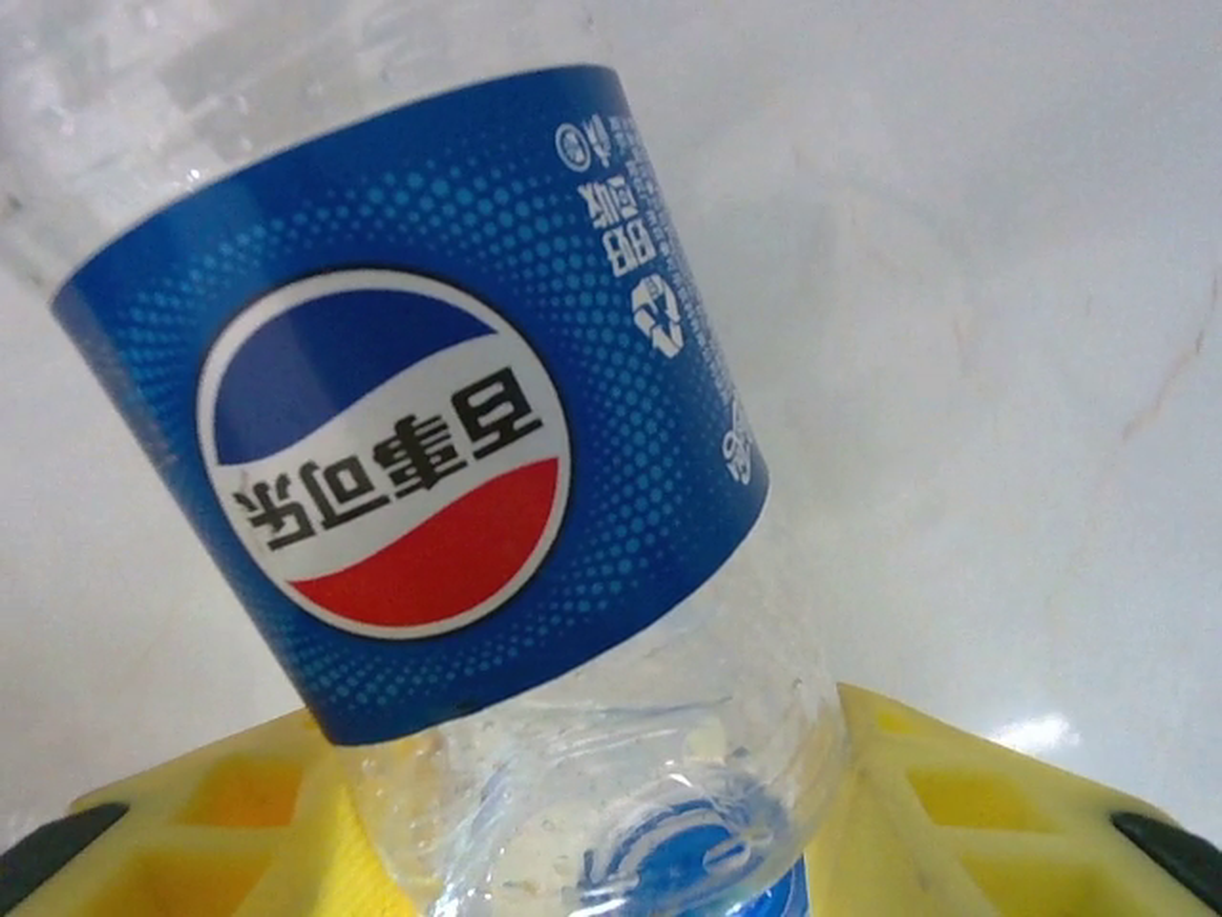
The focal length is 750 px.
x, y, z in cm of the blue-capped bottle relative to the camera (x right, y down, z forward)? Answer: [-1.8, -1.5, 5.5]
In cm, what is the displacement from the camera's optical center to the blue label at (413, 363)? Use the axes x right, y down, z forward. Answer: [-1.5, -0.7, 5.7]
